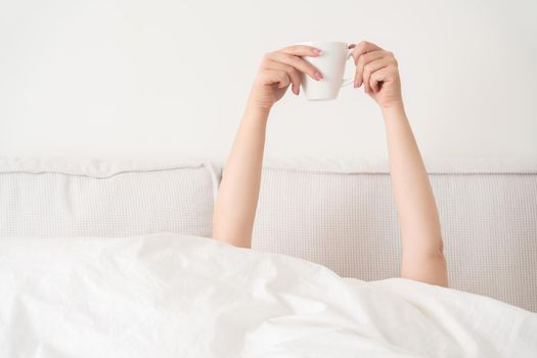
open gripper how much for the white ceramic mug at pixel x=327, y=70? Roughly 0.3 feet
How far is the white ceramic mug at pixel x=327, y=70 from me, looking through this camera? Roughly 4.7 feet
